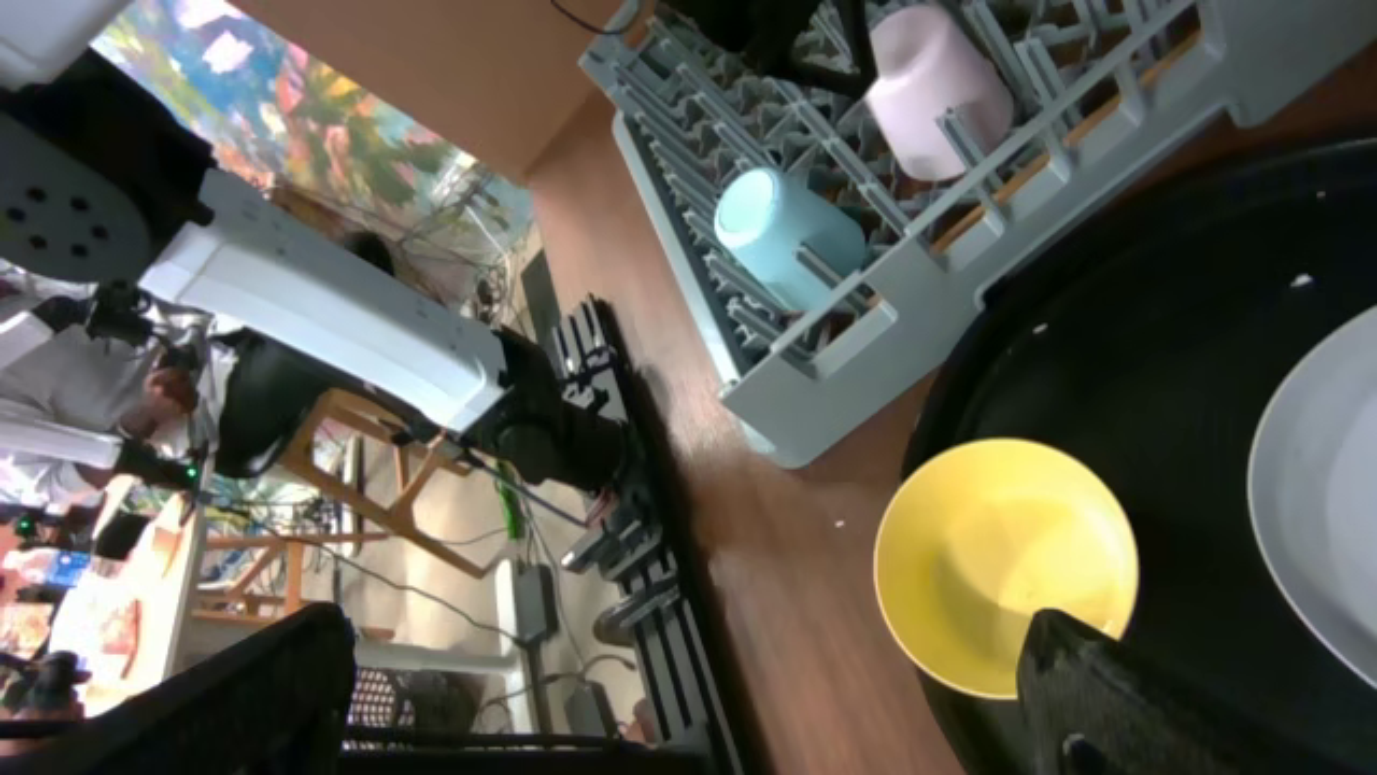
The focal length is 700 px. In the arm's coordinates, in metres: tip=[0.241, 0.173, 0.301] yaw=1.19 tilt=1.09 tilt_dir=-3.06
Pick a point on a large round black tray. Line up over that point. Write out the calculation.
Large round black tray: pixel (1134, 343)
Going straight down, the gripper lands at: (1144, 723)
Error right in the image ≈ 0.044 m
Error up in the image ≈ 0.178 m
Image right, in the arm's axes = (cos(yaw), sin(yaw)) = (cos(1.19), sin(1.19)) = (0.372, 0.928)
Image up, in the arm's axes = (-sin(yaw), cos(yaw)) = (-0.928, 0.372)
Move = error right * image right + error up * image up = 0.044 * (0.372, 0.928) + 0.178 * (-0.928, 0.372) = (-0.149, 0.107) m
New position = tip + move = (0.241, 0.173) + (-0.149, 0.107) = (0.092, 0.280) m
Distance to move = sqrt((-0.149)^2 + 0.107^2) = 0.183 m
Lined up before moving (within 0.02 m)? 0.183 >= 0.02, so no
